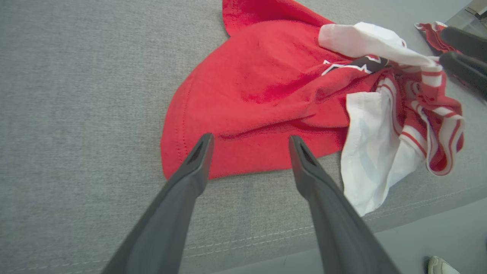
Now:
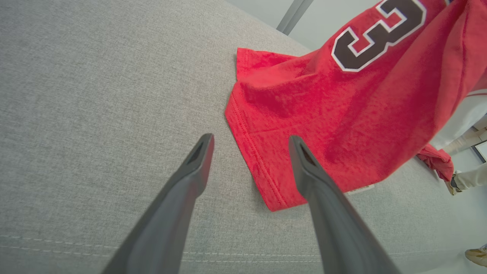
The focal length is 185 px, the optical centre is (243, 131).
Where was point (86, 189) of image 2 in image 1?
[94, 206]
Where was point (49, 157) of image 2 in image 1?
[44, 183]
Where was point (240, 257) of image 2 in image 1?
[277, 237]
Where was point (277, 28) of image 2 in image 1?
out of view
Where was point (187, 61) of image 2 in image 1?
[167, 28]
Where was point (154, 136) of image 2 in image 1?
[150, 131]
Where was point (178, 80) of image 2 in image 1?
[161, 56]
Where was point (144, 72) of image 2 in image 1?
[118, 56]
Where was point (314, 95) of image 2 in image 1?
moved
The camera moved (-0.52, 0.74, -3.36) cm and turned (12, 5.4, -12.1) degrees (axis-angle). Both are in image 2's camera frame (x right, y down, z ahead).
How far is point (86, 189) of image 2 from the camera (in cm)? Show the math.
Match in image 1: (94, 206)
Lens distortion: too large to triangulate
Estimated depth ≈ 13.3 cm
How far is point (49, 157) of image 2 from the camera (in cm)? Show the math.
Match in image 1: (44, 183)
Lens distortion: too large to triangulate
Estimated depth ≈ 12.8 cm
